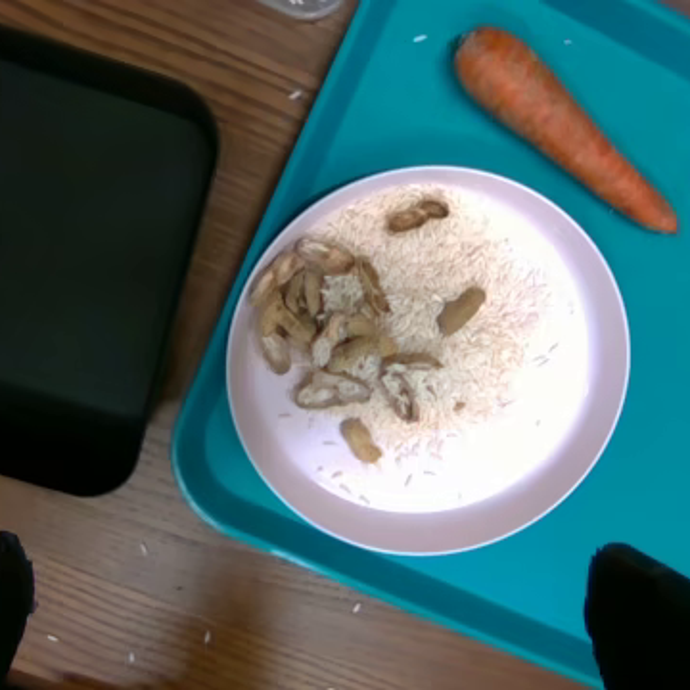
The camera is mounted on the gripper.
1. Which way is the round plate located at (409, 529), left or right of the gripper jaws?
right
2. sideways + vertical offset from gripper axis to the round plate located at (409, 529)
right: 5.0 cm, down: 15.0 cm
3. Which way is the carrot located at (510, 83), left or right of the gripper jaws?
right
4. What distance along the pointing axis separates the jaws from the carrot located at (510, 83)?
20.6 cm
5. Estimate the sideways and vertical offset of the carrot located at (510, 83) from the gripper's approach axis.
right: 8.2 cm, up: 5.7 cm
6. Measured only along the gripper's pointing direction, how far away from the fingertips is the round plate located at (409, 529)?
17.2 cm
